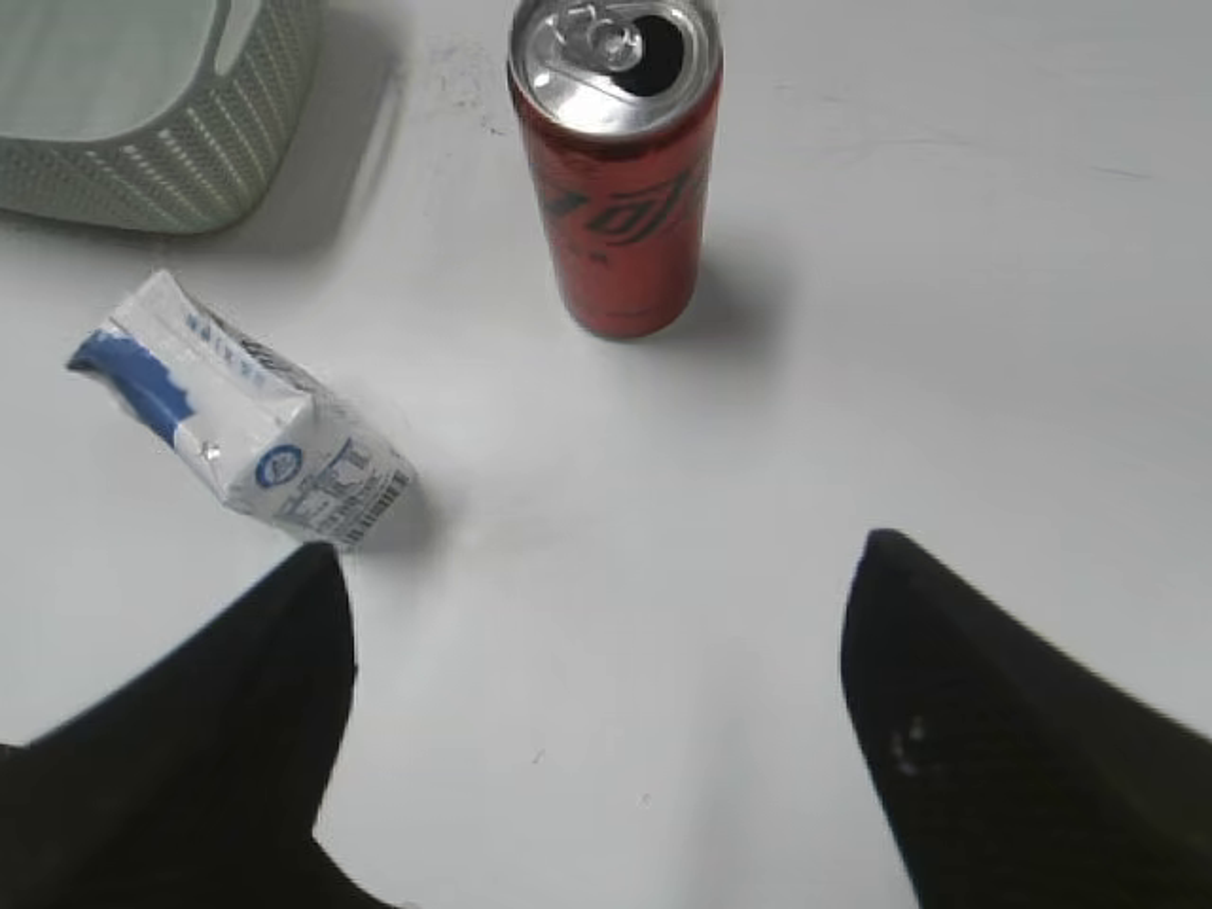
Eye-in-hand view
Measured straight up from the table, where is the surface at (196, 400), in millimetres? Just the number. 103
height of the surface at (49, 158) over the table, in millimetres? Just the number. 81
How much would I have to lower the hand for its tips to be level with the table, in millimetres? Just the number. 217
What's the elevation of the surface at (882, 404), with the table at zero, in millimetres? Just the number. 0
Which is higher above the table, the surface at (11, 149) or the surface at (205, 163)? surface at (11, 149)
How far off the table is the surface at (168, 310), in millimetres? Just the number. 101
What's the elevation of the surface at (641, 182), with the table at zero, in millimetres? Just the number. 122
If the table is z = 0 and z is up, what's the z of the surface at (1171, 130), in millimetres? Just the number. 0
